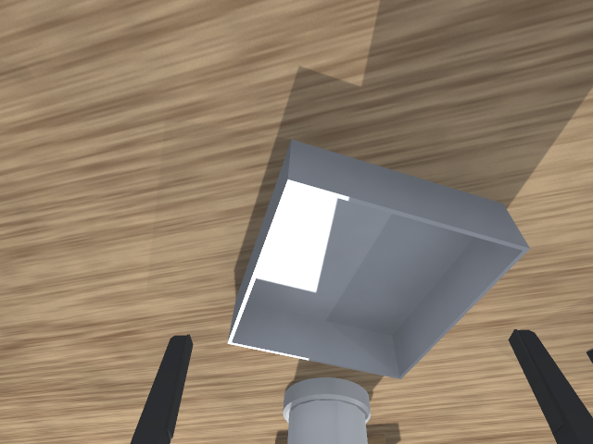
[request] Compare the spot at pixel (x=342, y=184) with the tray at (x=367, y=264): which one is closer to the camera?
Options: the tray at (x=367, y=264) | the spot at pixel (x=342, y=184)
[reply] the spot at pixel (x=342, y=184)
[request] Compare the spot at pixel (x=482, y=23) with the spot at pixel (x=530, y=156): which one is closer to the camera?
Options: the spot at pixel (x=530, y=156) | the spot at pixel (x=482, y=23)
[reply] the spot at pixel (x=482, y=23)
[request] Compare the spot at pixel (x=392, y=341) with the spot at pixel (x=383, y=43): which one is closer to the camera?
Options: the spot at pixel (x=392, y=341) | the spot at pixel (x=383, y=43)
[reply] the spot at pixel (x=383, y=43)
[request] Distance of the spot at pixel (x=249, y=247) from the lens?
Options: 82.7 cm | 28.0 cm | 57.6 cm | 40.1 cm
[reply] 28.0 cm
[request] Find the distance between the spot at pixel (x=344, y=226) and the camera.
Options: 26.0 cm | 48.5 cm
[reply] 26.0 cm
